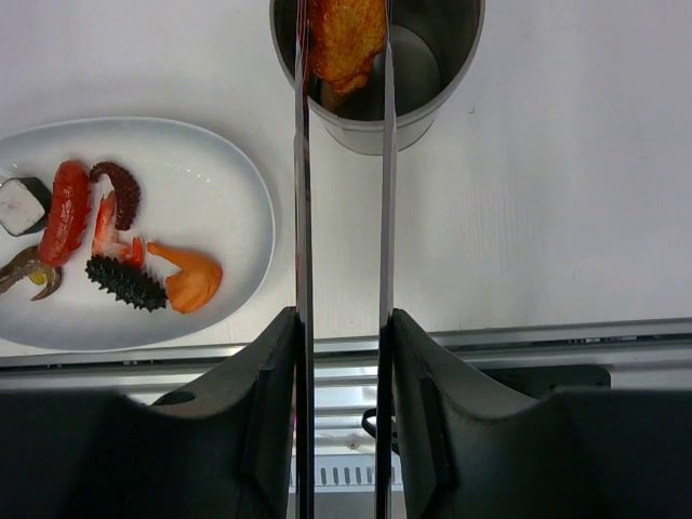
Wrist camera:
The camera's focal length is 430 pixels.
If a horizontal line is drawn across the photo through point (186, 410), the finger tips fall above it.
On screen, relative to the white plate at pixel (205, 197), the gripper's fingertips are lower.
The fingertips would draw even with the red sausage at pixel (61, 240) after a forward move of 16.7cm.
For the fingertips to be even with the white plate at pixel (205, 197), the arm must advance 20.1cm.
